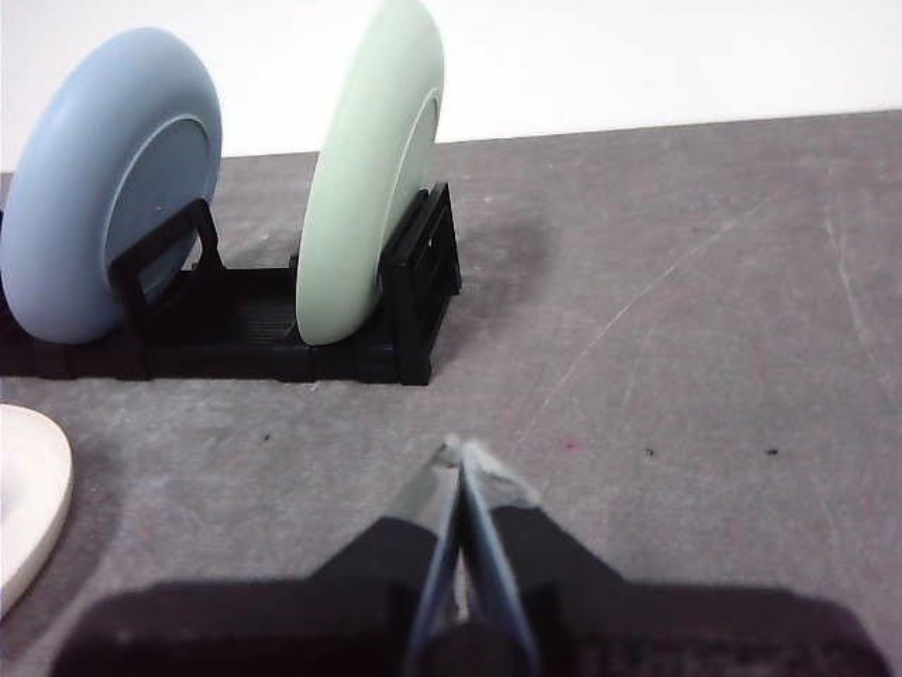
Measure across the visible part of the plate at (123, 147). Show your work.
Physical size ≈ 18.0 cm
Edges: (13, 312), (197, 57)
Apparent size = √((197 - 13)² + (312 - 57)²) = 314 px
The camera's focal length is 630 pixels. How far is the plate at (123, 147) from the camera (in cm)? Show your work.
Distance from the camera = focal length × physical size / apparent size = 630 × 18.0 / 314 = 36.1 cm
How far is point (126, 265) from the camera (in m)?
0.37
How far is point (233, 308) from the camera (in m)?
0.46
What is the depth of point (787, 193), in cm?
52.2
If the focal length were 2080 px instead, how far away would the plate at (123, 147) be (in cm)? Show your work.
Distance from the camera = focal length × physical size / apparent size = 2080 × 18.0 / 314 = 119.2 cm
